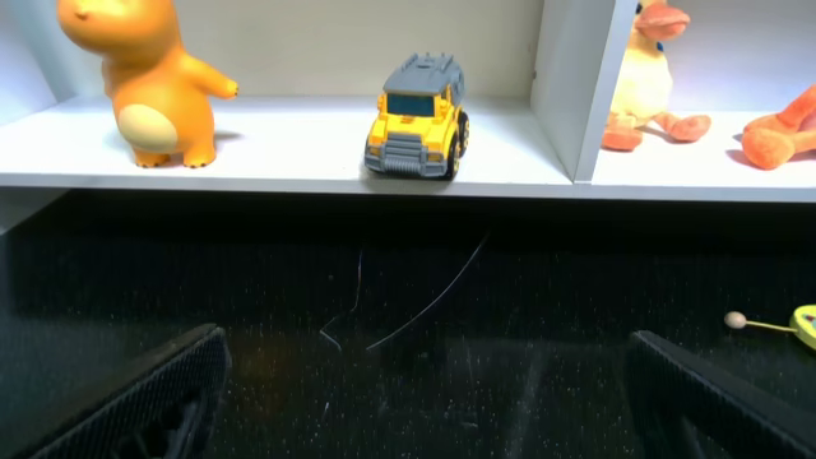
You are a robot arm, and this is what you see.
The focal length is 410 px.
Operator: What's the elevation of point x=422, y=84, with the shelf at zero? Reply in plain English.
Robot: Its height is 6.6 centimetres.
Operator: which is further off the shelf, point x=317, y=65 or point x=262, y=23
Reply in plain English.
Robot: It's point x=262, y=23.
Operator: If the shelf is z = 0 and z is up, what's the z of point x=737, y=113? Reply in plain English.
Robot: Its height is 0.0 centimetres.
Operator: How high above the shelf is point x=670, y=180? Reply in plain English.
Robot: It's 0.0 centimetres up.
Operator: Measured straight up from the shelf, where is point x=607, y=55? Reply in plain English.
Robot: It's 8.5 centimetres up.
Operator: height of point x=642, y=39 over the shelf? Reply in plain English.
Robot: Its height is 7.6 centimetres.
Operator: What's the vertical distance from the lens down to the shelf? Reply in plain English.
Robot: It's 14.4 centimetres up.
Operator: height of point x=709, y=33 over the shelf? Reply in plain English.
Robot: It's 6.8 centimetres up.
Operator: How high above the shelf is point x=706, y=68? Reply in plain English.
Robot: It's 3.7 centimetres up.
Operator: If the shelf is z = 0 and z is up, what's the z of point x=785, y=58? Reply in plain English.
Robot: Its height is 4.5 centimetres.
